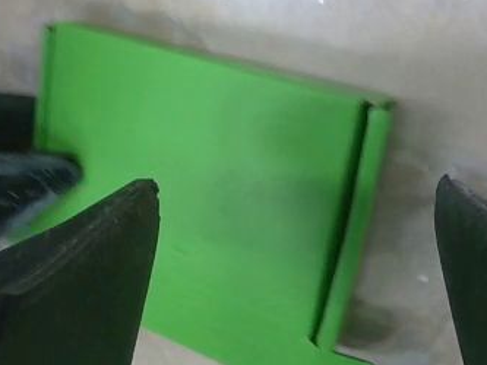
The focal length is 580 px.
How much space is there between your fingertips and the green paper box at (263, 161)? 3.3 centimetres
